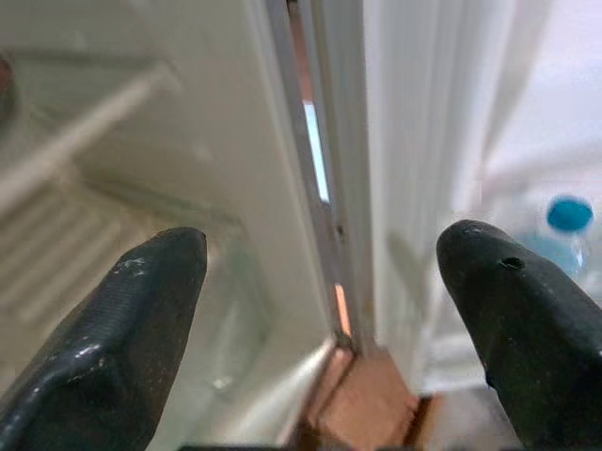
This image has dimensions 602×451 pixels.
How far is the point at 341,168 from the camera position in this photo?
11.36 inches

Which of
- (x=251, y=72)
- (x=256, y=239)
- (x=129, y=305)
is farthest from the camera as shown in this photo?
(x=256, y=239)

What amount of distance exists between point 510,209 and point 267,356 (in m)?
0.369

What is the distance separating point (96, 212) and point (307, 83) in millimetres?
305

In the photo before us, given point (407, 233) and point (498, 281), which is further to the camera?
point (407, 233)

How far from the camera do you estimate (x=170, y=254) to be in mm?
79

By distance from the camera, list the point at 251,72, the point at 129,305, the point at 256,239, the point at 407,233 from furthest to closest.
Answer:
the point at 256,239
the point at 407,233
the point at 251,72
the point at 129,305

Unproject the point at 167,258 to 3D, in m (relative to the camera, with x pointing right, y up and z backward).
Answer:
(-0.027, -0.007, -0.077)

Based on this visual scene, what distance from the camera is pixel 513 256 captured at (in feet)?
0.253

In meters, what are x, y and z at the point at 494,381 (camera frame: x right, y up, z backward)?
(0.040, -0.032, -0.080)

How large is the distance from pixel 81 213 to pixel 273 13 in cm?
32.5

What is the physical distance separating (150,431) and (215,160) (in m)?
0.283

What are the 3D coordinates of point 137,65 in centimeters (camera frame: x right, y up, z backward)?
(-12.2, 11.8, -28.3)

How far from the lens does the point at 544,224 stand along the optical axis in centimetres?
30.4

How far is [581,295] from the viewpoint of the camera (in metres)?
0.066

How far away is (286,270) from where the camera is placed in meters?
0.422

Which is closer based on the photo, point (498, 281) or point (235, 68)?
point (498, 281)

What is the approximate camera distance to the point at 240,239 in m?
0.412

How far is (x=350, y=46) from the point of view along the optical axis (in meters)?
0.216

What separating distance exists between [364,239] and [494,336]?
0.261 meters

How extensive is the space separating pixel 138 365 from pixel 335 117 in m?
0.220

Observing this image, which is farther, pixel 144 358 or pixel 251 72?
pixel 251 72

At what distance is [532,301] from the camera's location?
6.7cm
